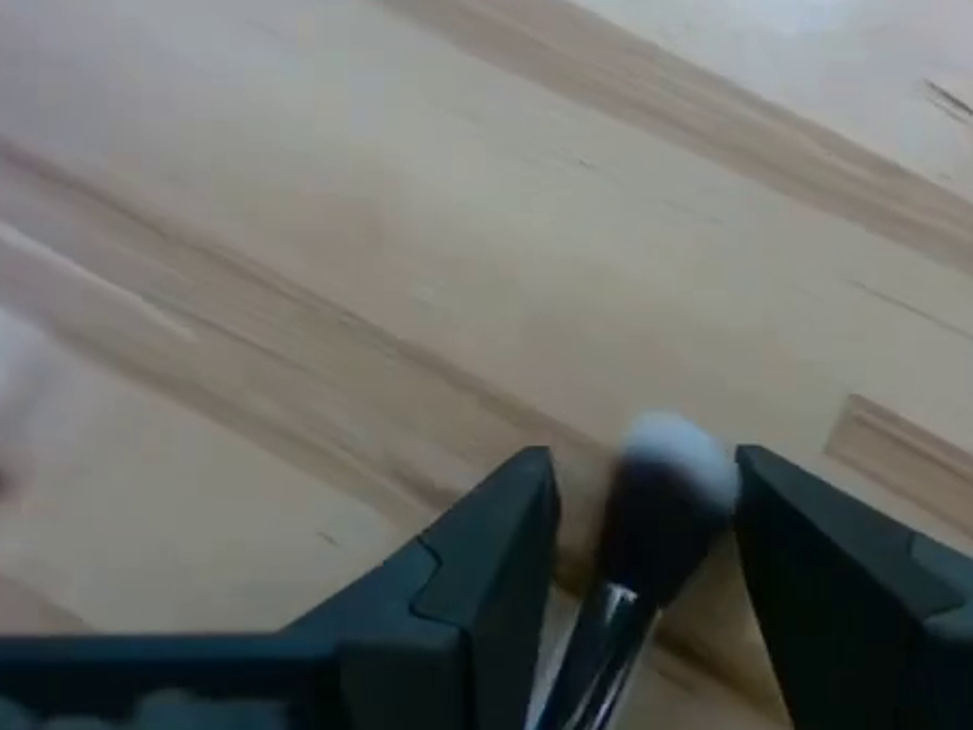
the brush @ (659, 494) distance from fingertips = 0.005 m.
